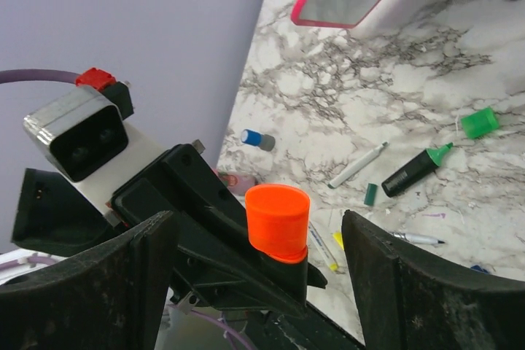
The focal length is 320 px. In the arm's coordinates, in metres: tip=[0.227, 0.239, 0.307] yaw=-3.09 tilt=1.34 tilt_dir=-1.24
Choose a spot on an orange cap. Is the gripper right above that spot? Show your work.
Orange cap: pixel (278, 203)
Going straight down, the gripper lands at: (482, 254)
Error right in the image ≈ 0.024 m, ignoring height (the point only appears left of the landing spot because of the viewpoint)
Error up in the image ≈ 0.001 m
Image right, in the arm's axes = (cos(yaw), sin(yaw)) = (cos(-3.09), sin(-3.09)) = (-0.999, -0.052)
Image up, in the arm's axes = (-sin(yaw), cos(yaw)) = (0.052, -0.999)
Move = error right × image right + error up × image up = 0.024 × (-0.999, -0.052) + 0.001 × (0.052, -0.999) = (-0.024, -0.002) m
Target = tip + move = (0.227, 0.239) + (-0.024, -0.002) = (0.203, 0.237) m
Length of the move = √((-0.024)² + (-0.002)²) = 0.024 m
Lined up (within 0.02 m)? 0.024 ≥ 0.02, so no
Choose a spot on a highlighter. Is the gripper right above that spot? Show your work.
Highlighter: pixel (424, 164)
Going straight down, the gripper lands at: (482, 254)
Error right in the image ≈ -0.034 m
Error up in the image ≈ 0.108 m
Image right, in the arm's axes = (cos(yaw), sin(yaw)) = (cos(-3.09), sin(-3.09)) = (-0.999, -0.052)
Image up, in the arm's axes = (-sin(yaw), cos(yaw)) = (0.052, -0.999)
Move = error right × image right + error up × image up = -0.034 × (-0.999, -0.052) + 0.108 × (0.052, -0.999) = (0.040, -0.106) m
Target = tip + move = (0.227, 0.239) + (0.040, -0.106) = (0.267, 0.133) m
Length of the move = √(0.040² + (-0.106)²) = 0.113 m
Lined up (within 0.02 m)? 0.113 ≥ 0.02, so no
